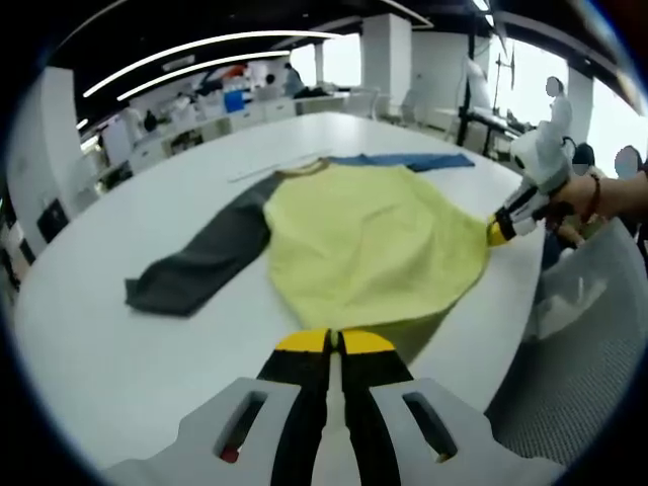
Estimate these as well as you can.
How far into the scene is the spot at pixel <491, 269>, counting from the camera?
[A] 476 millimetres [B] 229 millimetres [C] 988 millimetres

B

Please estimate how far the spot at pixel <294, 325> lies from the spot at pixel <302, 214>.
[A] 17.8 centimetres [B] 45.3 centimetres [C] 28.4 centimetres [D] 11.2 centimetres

A

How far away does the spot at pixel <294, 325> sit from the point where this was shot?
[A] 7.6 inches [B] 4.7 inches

A

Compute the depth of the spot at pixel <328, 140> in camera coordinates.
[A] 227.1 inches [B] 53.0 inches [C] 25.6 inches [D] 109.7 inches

C

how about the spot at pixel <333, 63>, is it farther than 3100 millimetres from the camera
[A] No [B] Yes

B

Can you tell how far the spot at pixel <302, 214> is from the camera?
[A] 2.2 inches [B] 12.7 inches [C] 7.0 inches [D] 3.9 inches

B

